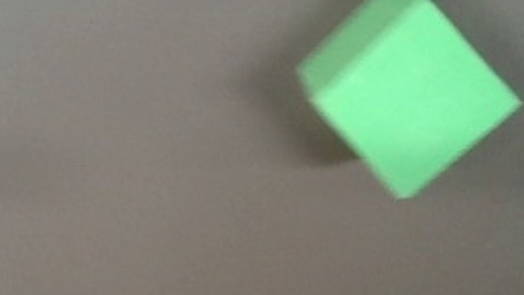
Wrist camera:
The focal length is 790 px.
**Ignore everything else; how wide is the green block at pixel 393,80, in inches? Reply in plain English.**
Measured across, the green block at pixel 393,80 comes to 2.4 inches.

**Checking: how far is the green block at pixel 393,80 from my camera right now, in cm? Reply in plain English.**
The distance from the camera to the green block at pixel 393,80 is 31.5 centimetres.

